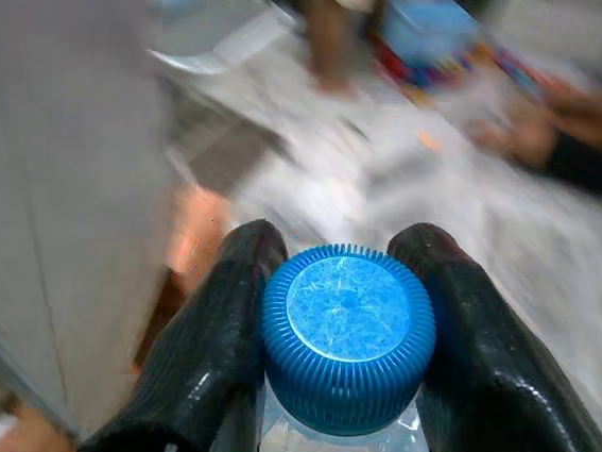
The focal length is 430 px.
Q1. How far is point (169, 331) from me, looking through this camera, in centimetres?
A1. 6.3

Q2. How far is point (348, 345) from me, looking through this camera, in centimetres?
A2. 6.6

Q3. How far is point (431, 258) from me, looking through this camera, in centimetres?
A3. 8.1

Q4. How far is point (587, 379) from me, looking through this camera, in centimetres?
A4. 93.2

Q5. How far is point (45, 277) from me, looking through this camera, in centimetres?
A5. 47.9

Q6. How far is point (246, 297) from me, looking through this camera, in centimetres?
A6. 6.7

